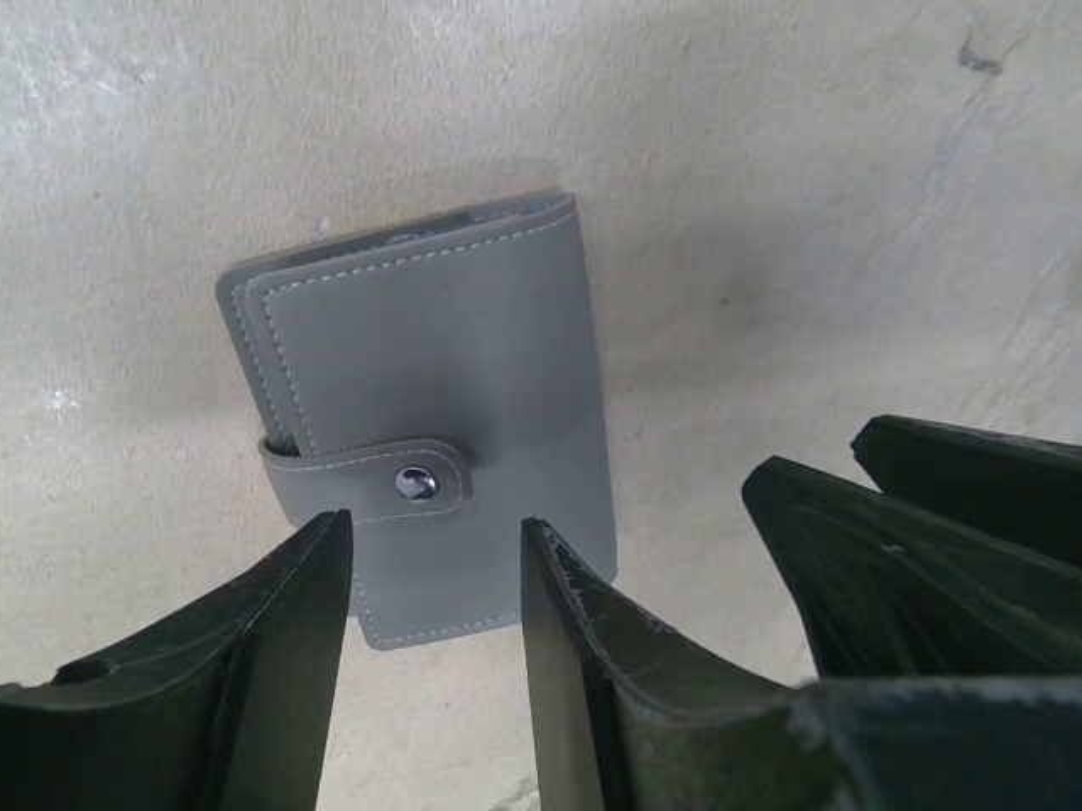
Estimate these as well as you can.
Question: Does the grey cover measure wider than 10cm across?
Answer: no

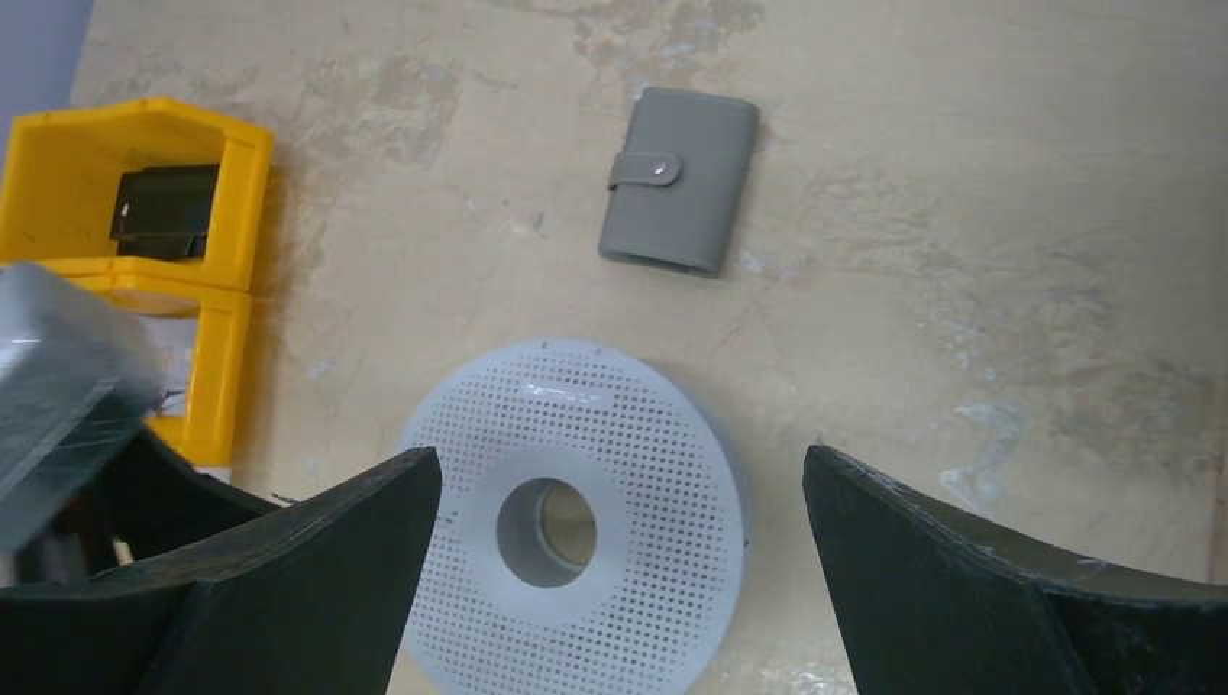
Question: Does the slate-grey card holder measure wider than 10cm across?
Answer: no

